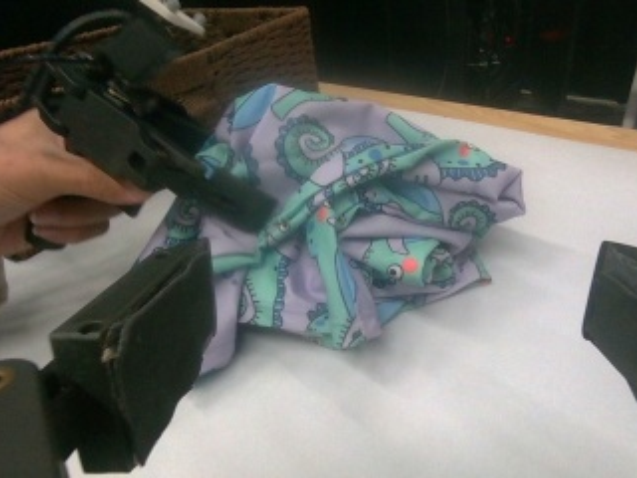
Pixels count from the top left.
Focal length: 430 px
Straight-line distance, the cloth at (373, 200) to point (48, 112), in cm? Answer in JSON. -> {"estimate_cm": 17.7}
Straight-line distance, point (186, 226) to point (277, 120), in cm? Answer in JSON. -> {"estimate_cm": 8.3}
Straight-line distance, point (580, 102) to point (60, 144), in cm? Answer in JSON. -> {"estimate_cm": 206.5}
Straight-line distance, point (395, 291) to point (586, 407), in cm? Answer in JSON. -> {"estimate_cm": 11.0}
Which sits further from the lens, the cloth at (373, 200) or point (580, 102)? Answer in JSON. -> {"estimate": "point (580, 102)"}
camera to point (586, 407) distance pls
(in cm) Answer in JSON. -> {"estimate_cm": 18.5}
